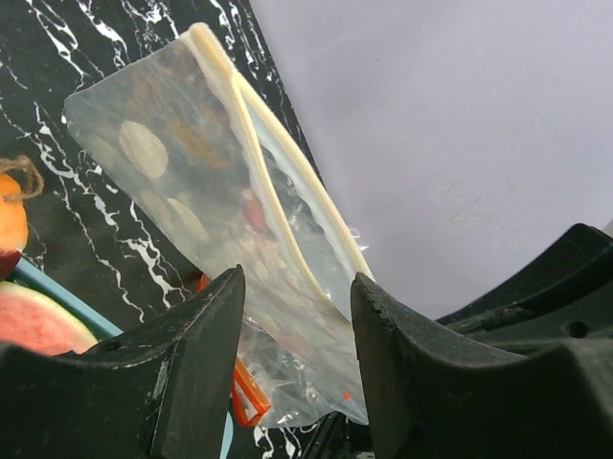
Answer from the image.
For this photo, is the spot at [233, 40] or the spot at [143, 240] closer to the camera?
The spot at [143, 240]
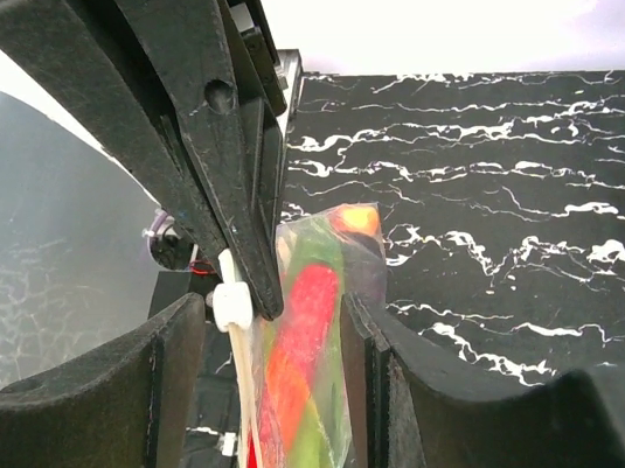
For this photo, is the spot at [462, 372] or the spot at [0, 271] closer to the camera?
The spot at [462, 372]
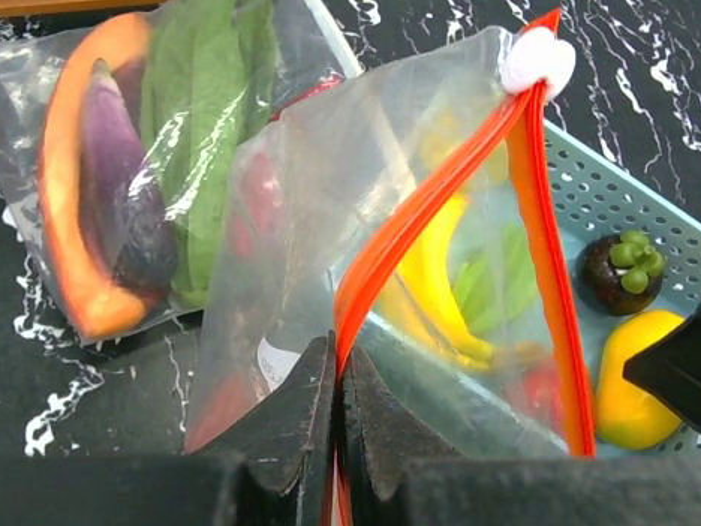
For this photo, is the spot at [247, 427] or the spot at [671, 134] closer to the camera?
The spot at [247, 427]
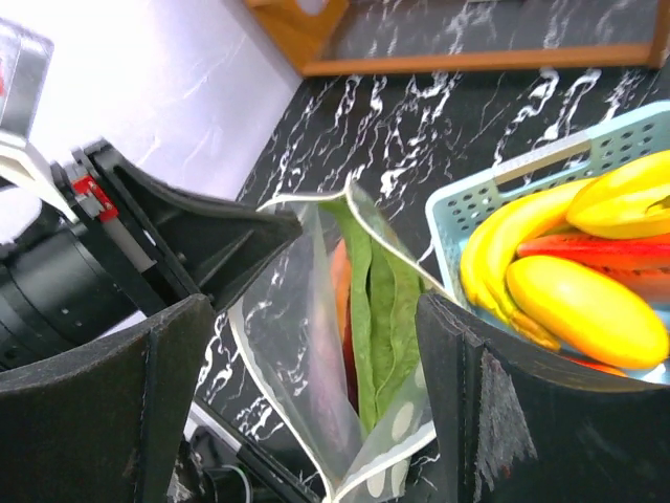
For this photo, is the spot at [42, 221] or the spot at [582, 115] closer to the camera?
The spot at [42, 221]
